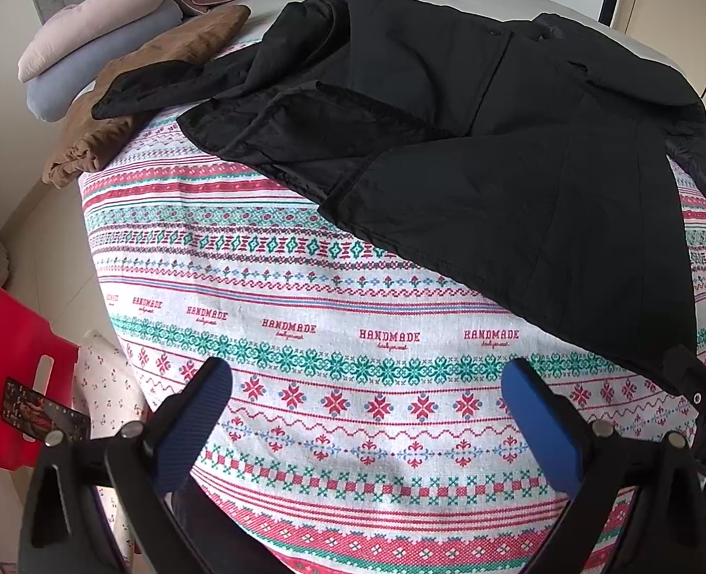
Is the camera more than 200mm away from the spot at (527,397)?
Nope
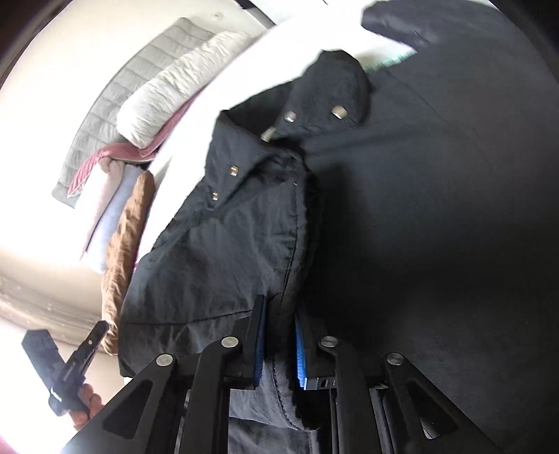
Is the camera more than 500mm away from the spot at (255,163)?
Nope
